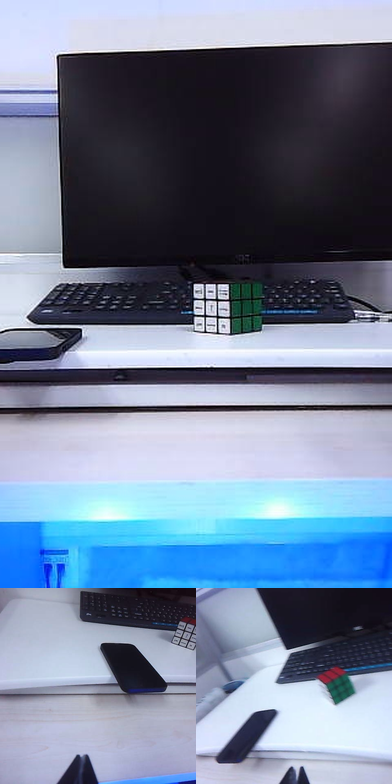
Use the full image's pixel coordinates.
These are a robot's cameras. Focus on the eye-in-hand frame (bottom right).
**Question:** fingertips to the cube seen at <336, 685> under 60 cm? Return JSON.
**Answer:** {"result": true}

